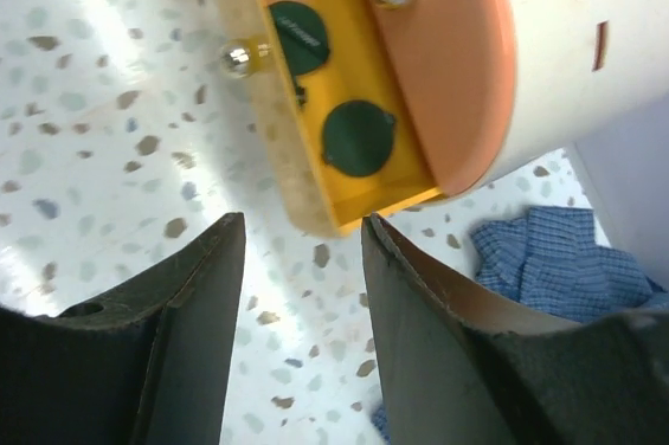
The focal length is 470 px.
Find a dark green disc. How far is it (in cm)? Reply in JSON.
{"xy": [358, 130], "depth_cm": 32.1}
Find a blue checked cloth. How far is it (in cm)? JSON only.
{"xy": [545, 262], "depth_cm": 47.2}
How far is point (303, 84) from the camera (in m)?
0.32
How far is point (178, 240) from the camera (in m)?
0.38
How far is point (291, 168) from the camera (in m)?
0.27
